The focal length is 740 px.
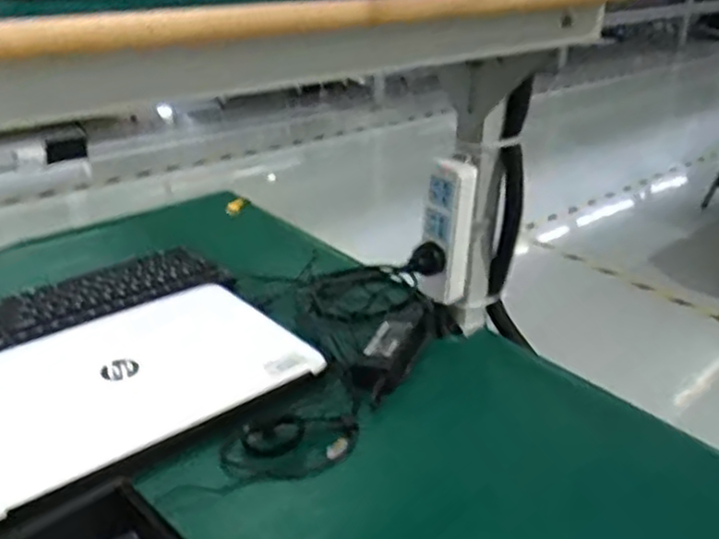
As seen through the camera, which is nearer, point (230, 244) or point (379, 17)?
point (379, 17)

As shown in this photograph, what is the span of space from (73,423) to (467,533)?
1.321ft

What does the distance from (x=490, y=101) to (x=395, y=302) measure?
30.8 cm

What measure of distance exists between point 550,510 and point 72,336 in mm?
569

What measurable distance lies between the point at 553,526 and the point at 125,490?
14.12 inches

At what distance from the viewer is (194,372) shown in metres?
0.805

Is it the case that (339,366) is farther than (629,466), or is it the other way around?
(339,366)

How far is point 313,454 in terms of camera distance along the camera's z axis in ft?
2.365

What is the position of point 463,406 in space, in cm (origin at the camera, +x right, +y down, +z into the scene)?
(10.7, 14.1, 75.2)

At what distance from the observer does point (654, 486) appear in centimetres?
66.0

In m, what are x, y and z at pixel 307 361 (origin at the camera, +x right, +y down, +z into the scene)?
(-0.058, 0.103, 0.830)

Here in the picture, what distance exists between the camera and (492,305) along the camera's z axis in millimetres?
922

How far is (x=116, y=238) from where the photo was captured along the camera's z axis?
127.7 cm

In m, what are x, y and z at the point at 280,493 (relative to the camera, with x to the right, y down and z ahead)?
(-0.073, 0.206, 0.678)

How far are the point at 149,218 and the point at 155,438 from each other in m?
0.633

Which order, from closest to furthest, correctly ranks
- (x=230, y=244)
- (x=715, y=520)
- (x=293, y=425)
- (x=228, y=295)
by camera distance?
(x=715, y=520) < (x=293, y=425) < (x=228, y=295) < (x=230, y=244)

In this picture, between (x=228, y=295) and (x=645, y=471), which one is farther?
(x=228, y=295)

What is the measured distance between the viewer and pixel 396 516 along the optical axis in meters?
0.643

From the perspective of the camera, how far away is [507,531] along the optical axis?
0.633 metres

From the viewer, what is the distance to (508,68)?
28.37 inches

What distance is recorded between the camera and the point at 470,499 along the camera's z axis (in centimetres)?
65.8

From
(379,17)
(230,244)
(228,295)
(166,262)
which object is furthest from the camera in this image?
(230,244)

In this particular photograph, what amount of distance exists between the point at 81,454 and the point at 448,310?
0.443 meters
